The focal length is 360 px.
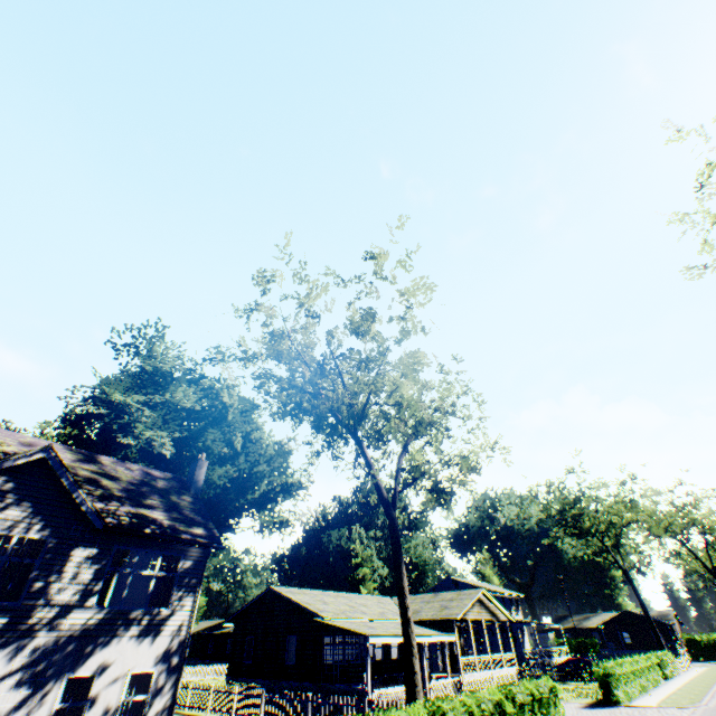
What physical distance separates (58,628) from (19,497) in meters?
4.63

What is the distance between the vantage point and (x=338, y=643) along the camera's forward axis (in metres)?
23.2

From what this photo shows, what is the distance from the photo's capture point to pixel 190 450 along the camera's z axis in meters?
45.9

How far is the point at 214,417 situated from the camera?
50.7 metres

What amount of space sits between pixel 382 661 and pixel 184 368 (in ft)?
120

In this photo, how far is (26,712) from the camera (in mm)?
10852

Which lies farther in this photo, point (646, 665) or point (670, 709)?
point (646, 665)

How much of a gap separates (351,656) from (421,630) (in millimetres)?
16032

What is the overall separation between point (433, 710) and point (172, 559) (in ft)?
39.0

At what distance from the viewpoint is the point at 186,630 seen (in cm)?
1476

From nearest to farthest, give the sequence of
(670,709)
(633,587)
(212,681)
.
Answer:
1. (670,709)
2. (212,681)
3. (633,587)

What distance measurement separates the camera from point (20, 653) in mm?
11242

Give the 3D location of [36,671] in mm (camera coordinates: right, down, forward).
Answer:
(-10178, 9930, 11328)

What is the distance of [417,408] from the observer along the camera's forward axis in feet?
59.0

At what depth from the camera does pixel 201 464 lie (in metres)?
21.9

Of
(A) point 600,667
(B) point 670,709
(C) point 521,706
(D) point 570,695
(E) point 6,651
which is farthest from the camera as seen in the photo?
(D) point 570,695

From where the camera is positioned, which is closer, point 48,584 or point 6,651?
point 6,651

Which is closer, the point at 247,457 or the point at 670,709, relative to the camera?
the point at 670,709

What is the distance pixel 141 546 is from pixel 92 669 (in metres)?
3.84

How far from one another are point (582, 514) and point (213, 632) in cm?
5634

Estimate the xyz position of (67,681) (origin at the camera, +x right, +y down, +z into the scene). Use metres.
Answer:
(-9.72, 10.84, 11.98)

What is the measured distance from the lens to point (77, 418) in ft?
124

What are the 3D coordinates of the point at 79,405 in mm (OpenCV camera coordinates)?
(-28102, 4806, 36188)
